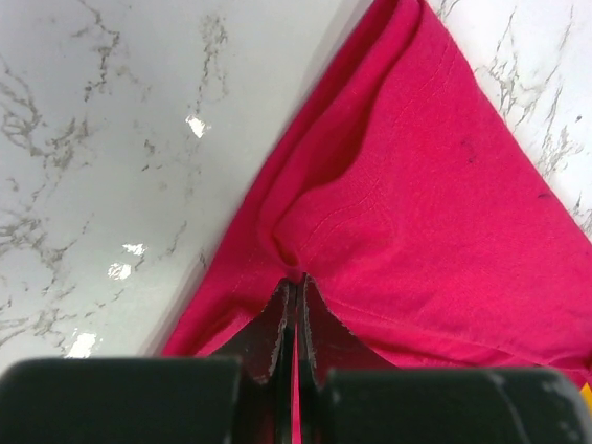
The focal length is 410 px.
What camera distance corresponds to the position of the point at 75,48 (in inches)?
3.79

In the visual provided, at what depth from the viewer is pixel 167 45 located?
0.105 m

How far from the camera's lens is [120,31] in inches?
3.88

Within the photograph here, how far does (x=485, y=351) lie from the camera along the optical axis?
0.280 meters

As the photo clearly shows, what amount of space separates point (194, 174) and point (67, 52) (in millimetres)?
45

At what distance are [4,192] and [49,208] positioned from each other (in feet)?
0.036

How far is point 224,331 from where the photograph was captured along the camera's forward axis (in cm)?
16.0

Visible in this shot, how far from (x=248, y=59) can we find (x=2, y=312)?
0.104 metres

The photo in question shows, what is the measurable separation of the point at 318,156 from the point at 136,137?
0.197 feet

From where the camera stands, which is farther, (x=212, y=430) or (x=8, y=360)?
(x=8, y=360)

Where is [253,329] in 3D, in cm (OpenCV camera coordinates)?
(-1.0, 2.5, 9.4)

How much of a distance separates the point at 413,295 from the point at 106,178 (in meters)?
0.154

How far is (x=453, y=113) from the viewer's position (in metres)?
0.159

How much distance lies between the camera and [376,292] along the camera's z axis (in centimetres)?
19.2

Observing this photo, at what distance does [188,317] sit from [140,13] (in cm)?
10.3

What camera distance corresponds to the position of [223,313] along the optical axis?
16.0 cm

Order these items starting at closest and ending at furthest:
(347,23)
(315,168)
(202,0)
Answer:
(202,0)
(347,23)
(315,168)

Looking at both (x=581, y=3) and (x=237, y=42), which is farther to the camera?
(x=581, y=3)

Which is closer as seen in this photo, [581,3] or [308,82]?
[308,82]

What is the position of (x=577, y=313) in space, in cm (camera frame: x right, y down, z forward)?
(22.9, 7.4, 32.5)

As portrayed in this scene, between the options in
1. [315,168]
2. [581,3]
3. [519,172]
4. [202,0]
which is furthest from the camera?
[519,172]

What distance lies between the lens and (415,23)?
0.133 metres

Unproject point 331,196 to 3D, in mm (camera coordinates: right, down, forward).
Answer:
(13, -9, 151)
